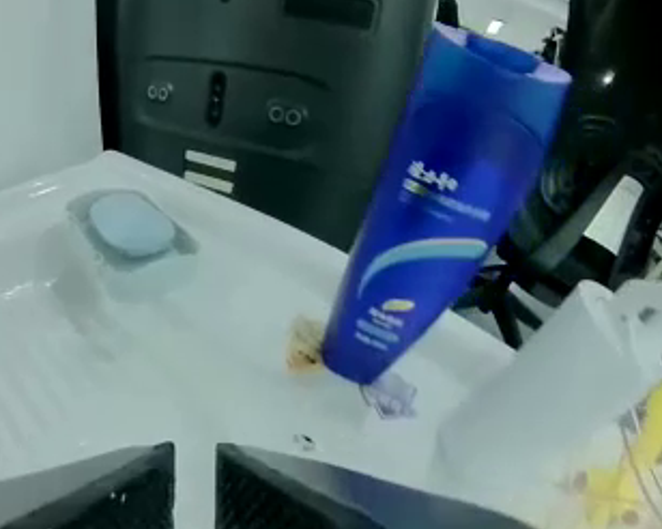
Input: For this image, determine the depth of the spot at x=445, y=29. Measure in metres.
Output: 0.104 metres.
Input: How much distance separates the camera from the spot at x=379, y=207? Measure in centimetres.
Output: 14.8 centimetres.
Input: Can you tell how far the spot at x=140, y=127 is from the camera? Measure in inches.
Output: 20.2 inches.
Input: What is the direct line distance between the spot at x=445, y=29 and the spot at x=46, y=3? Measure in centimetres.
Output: 54.8 centimetres.
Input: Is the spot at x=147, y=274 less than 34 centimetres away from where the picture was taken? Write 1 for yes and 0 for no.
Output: 1
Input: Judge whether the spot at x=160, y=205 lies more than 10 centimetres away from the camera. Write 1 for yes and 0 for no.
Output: 1
